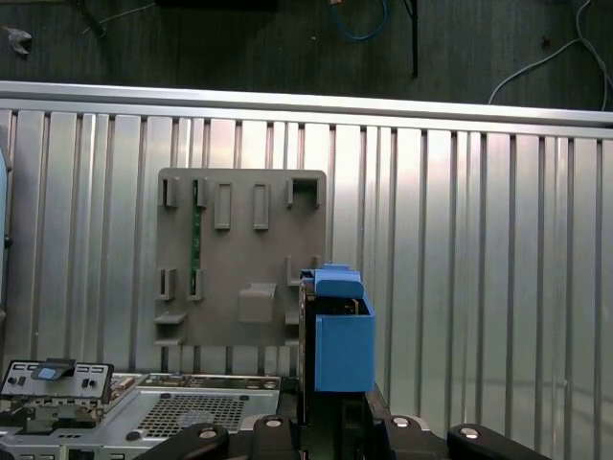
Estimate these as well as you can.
In camera coordinates, the disk at pixel (337,335) has a depth of twelve centimetres.
The estimated depth of the fixture plate at pixel (238,259) from the camera is forty-six centimetres.
Depth-wise, of the spot at pixel (280,48) and the spot at pixel (101,195), the nearer is the spot at pixel (101,195).
Looking at the spot at pixel (173,401) and the spot at pixel (141,149), the camera sits closer to the spot at pixel (173,401).
The scene depth at the spot at pixel (578,330) is forty-nine centimetres.
distance from the fixture plate at pixel (238,259) to the spot at pixel (173,401) is roughly seventeen centimetres
The photo places the spot at pixel (205,228) at a depth of forty-six centimetres.
The spot at pixel (76,244) appears at a camera distance of forty-six centimetres.
